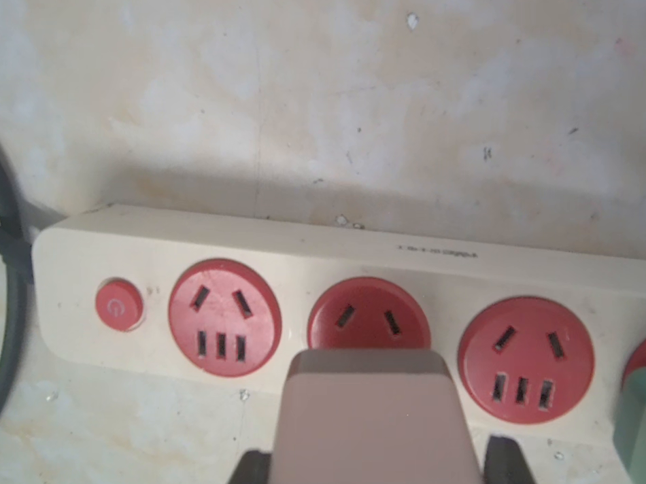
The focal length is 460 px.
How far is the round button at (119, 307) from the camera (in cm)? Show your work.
True span ≈ 1.6 cm
Edges: (119, 279), (119, 330)
Span in pixels = 330 - 279 = 51 px
Depth = focal length × true span / span in pixels = 460 × 1.6 / 51 = 14.4 cm
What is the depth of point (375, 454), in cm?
8.3
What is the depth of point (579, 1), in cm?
13.2
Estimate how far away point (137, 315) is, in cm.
14.4
